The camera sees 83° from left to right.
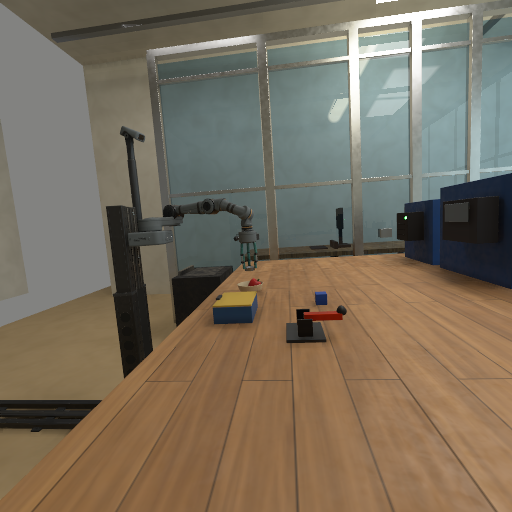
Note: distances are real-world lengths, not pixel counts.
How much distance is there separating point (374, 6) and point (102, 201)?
5373 millimetres

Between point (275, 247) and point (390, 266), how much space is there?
59.73 inches

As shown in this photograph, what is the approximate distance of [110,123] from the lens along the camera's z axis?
5.166 metres

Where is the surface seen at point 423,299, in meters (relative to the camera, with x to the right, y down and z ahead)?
(0.767, 0.199, 1.318)

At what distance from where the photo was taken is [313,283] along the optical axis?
5.895 feet

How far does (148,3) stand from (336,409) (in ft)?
16.731

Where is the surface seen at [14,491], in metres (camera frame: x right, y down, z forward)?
(-0.387, 0.377, 0.461)

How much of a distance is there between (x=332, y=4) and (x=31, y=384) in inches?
224.74

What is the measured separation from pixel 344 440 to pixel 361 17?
5.664 m

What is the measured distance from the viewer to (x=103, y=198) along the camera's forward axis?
5.350m

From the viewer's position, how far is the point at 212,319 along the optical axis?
1239 mm

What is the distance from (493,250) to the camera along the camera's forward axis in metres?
1.485

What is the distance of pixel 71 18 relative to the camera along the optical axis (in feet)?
13.003

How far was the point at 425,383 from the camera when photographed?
2.213 ft

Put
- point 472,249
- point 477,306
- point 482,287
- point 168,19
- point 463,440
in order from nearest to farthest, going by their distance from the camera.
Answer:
point 463,440
point 477,306
point 482,287
point 472,249
point 168,19

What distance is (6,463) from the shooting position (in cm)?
158.4

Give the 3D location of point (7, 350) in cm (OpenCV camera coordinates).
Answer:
(-276.1, 105.0, 319.8)

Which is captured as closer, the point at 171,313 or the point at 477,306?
the point at 477,306

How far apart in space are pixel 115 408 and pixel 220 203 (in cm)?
118.3

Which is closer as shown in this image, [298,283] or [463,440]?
[463,440]

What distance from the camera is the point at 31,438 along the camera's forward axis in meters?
1.768

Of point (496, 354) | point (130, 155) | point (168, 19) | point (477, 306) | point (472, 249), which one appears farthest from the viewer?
point (168, 19)

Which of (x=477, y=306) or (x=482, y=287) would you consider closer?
(x=477, y=306)
